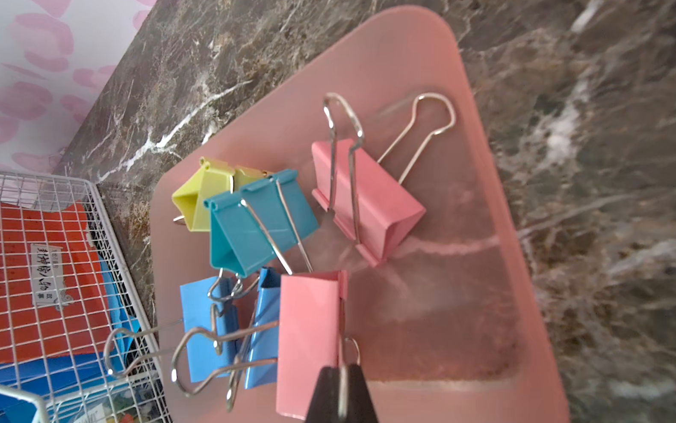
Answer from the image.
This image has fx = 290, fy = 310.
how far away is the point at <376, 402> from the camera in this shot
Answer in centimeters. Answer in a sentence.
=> The point at <376, 402> lies at roughly 13.3cm from the camera.
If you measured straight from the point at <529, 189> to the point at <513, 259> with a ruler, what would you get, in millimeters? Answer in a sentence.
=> The direct distance between the point at <529, 189> and the point at <513, 259> works out to 25mm.
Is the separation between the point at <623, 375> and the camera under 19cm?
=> yes
